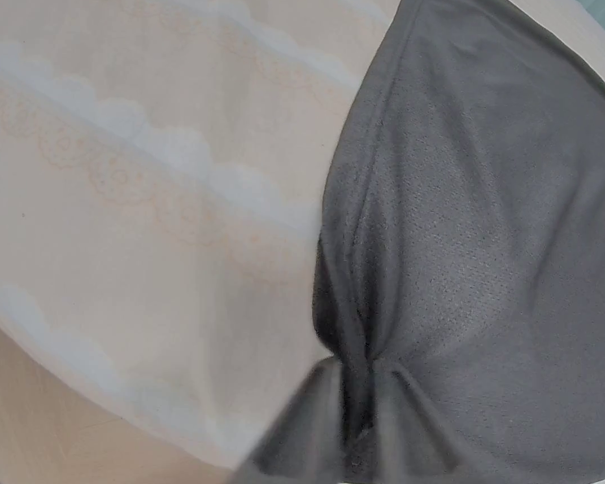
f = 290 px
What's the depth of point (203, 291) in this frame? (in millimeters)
Its depth is about 92 mm.
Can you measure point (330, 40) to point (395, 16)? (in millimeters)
Roughly 65 mm in a straight line.
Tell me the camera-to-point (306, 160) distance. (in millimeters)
Depth: 112 mm.
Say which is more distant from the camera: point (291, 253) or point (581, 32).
The farther one is point (581, 32).
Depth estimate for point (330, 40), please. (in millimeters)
It's roughly 134 mm from the lens.
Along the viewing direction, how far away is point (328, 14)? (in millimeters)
Maybe 141 mm.
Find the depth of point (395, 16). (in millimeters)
154 mm, roughly.
